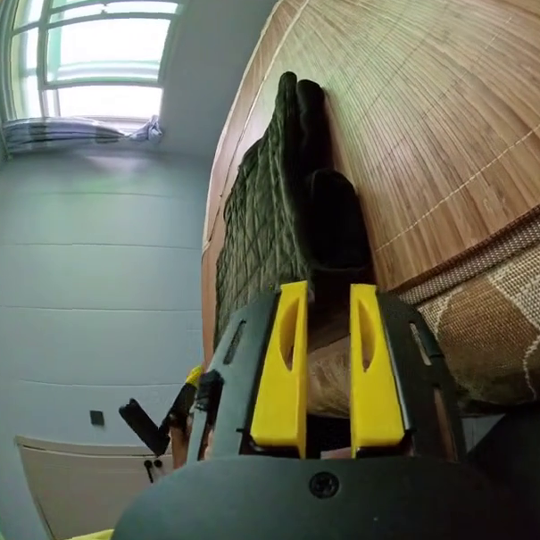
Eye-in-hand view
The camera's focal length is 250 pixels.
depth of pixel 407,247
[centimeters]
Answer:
13.7 cm
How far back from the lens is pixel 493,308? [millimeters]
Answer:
81 mm
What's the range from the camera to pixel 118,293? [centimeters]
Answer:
180.3 cm
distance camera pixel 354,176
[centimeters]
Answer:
20.0 cm
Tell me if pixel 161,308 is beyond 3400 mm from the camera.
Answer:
nope
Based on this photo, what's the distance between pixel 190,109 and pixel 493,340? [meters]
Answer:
2.630 m
